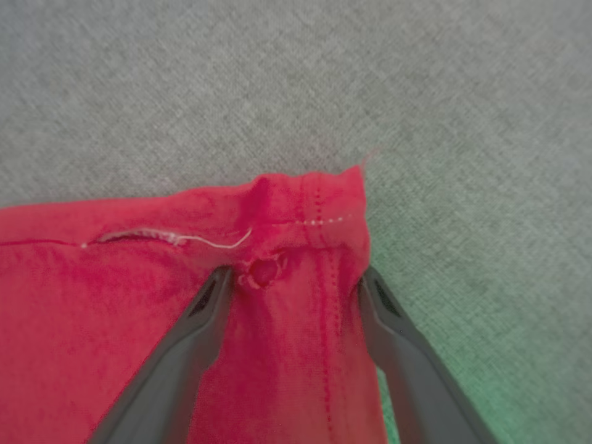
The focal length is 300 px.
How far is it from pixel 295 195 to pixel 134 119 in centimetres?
6.2

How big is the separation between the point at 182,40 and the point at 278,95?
1.55 inches

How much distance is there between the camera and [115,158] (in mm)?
101

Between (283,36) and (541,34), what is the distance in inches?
3.68

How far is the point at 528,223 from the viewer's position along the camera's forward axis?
10.5cm

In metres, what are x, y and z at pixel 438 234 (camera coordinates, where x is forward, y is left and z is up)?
(0.105, -0.048, -0.004)

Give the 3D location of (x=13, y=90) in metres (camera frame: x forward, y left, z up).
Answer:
(0.100, 0.099, 0.046)

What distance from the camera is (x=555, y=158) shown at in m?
0.11

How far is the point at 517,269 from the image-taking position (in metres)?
0.10

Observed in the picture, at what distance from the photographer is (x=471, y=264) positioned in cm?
10.4

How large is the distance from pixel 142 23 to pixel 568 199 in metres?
0.16

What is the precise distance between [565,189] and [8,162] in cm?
19.2

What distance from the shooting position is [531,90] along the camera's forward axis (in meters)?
0.11

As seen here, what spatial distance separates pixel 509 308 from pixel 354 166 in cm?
7.0

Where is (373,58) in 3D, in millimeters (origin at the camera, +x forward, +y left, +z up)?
(107, -27, 57)

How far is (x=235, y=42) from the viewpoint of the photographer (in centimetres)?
10.6

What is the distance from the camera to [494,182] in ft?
0.35

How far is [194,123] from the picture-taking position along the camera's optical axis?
0.341 feet
